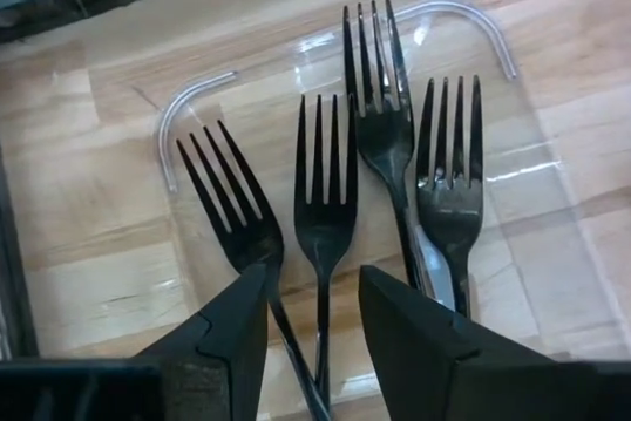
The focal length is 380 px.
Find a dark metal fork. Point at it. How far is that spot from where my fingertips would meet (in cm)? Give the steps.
Where the fingertips would meet: at (315, 280), depth ≈ 11.0 cm
Dark metal fork: at (385, 129), depth ≈ 14.3 cm
Ahead = object depth - fingertip depth = 14.3 - 11.0 = 3.3 cm
Right of the fingertips ≈ 3.0 cm
Down from the fingertips ≈ -5.1 cm
Distance = √(ahead² + right² + down²) = √(3.3² + 3.0² + (-5.1)²) = 6.8 cm
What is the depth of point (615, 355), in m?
0.134
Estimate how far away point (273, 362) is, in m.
0.147
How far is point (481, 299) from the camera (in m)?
0.141
